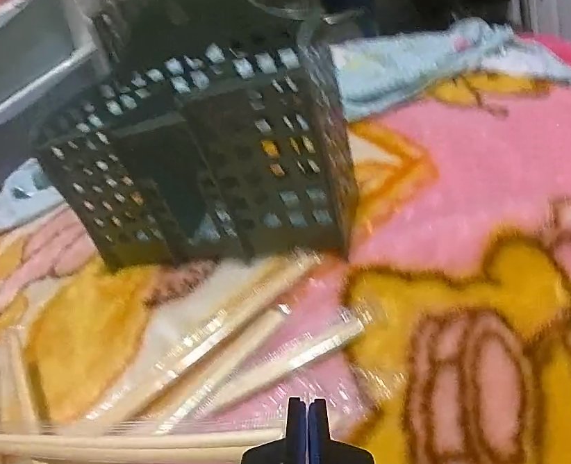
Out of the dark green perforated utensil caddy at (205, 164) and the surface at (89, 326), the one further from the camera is the surface at (89, 326).
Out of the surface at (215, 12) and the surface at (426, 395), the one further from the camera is the surface at (215, 12).
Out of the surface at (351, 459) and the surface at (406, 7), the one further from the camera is the surface at (406, 7).
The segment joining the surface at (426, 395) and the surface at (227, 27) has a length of 222 millimetres.
